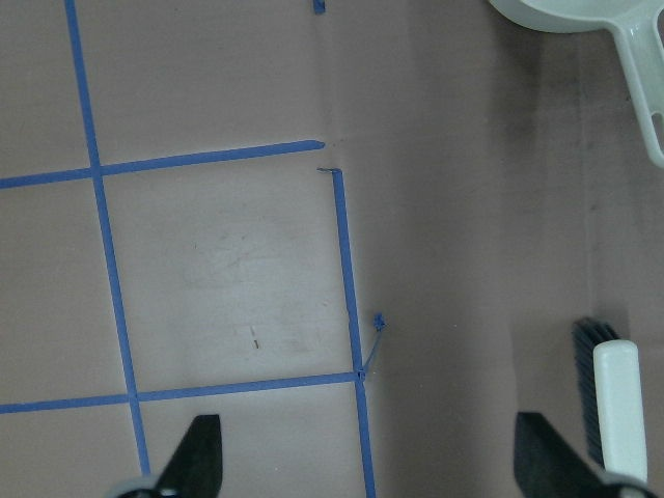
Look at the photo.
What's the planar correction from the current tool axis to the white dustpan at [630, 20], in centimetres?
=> Move 23.6 centimetres right and 22.4 centimetres up.
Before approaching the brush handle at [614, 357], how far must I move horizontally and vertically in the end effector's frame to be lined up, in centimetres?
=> You'd move 23.6 centimetres right and 6.8 centimetres down.
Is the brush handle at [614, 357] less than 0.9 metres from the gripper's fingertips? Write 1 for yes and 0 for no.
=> 1
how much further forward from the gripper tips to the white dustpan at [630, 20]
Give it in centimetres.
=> Estimated 27.5 centimetres.
